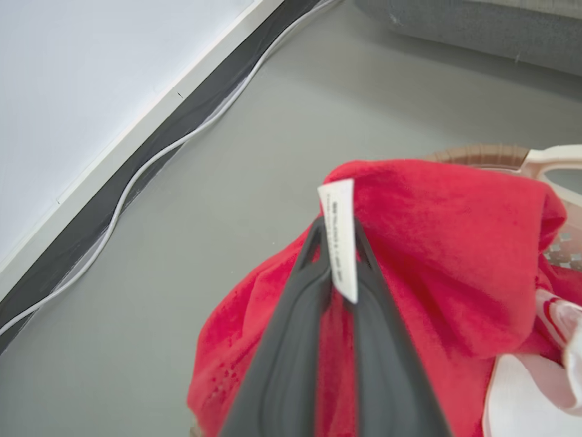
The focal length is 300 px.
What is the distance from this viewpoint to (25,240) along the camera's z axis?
359 mm

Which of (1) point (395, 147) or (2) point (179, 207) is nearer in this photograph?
(1) point (395, 147)

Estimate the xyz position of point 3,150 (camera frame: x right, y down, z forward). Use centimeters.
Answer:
(-28.9, -6.8, 31.4)

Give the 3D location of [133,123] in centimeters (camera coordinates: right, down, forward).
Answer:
(-19.5, -11.9, 38.5)

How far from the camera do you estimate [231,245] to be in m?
0.327

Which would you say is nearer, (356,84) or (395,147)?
(395,147)

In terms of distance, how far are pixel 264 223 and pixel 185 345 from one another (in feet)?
0.458

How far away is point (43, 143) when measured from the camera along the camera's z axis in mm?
335

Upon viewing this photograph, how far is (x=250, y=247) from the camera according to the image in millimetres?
319

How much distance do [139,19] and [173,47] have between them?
0.153 feet

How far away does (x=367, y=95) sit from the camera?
1.187 feet

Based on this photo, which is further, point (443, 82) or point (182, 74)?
point (182, 74)

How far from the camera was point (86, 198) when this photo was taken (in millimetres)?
381

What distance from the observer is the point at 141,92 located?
1.238ft

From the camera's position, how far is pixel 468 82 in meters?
0.318

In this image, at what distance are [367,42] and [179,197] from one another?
13.27 inches

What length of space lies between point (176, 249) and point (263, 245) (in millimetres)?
105

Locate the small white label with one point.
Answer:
(341, 242)
